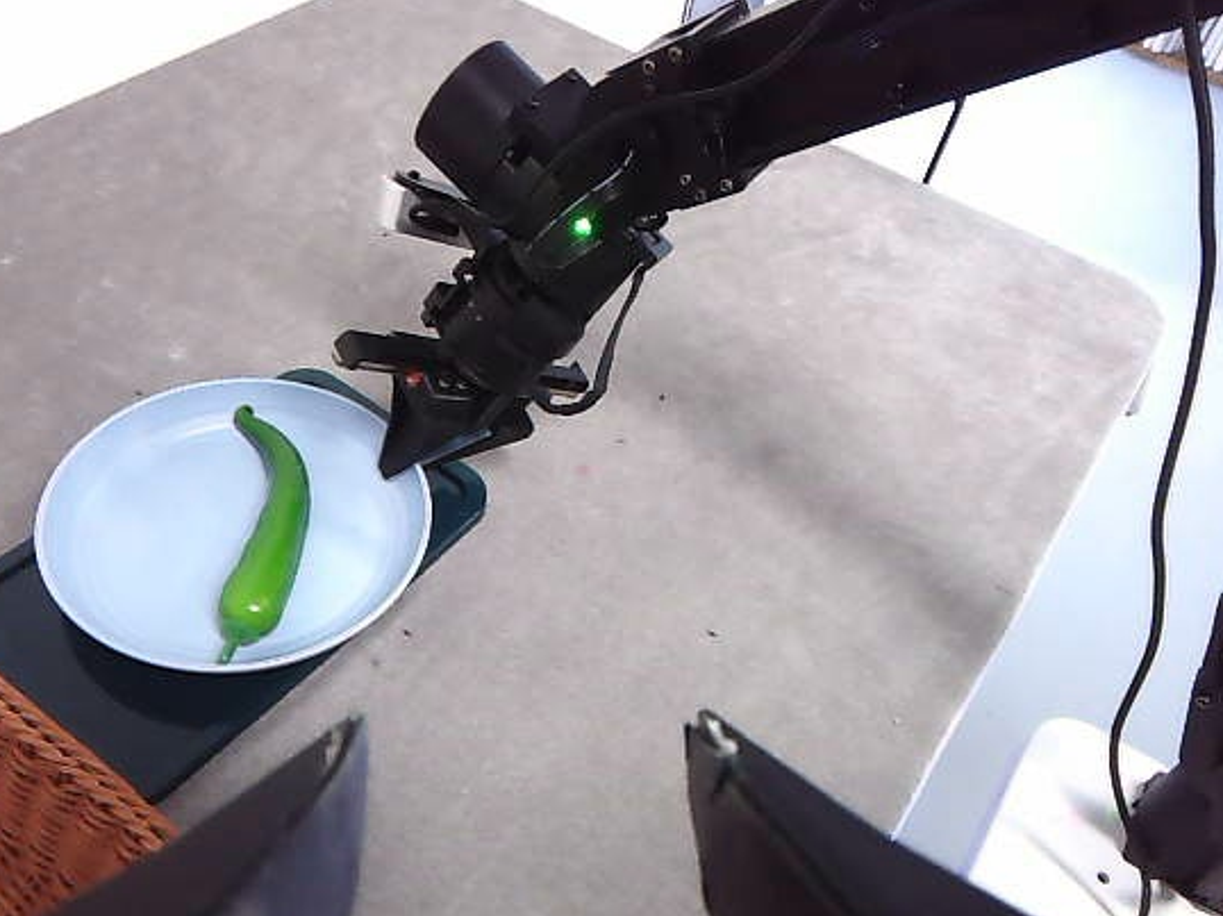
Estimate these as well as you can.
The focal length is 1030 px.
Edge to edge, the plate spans 20.1 centimeters.
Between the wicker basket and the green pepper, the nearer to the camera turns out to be the wicker basket.
